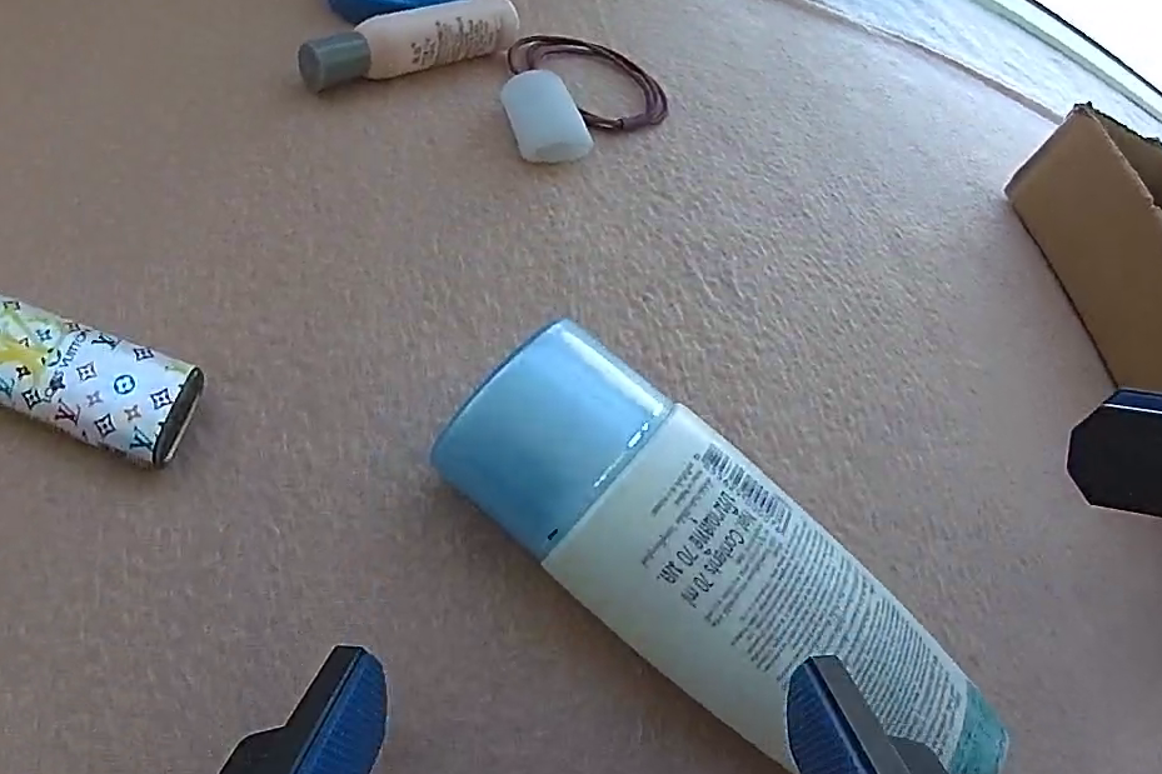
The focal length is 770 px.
[request] Suppose the white cap at pixel (543,115) and the patterned lighter traded spots. Would the white cap at pixel (543,115) then be nearer the camera than the patterned lighter?
[reply] Yes.
[request] Picture this frame reflected across its vertical center line. On which side of the white cap at pixel (543,115), right or left, does the patterned lighter land?
[reply] Right.
[request] If the small pink bottle at pixel (415,40) is ranked as more distant from the camera than the light blue cap at pixel (554,435), is that ranking wrong or correct?
[reply] Correct.
[request] Would a student be correct in claiming the camera is closer to the small pink bottle at pixel (415,40) than to the light blue cap at pixel (554,435)?
[reply] No.
[request] Held up as a printed transparency and seen from its reverse side, which side of the patterned lighter would the white cap at pixel (543,115) be on, right or left?
[reply] Left.
[request] Compared with the white cap at pixel (543,115), does the light blue cap at pixel (554,435) have more room between it and the photo's top edge?
[reply] Yes.
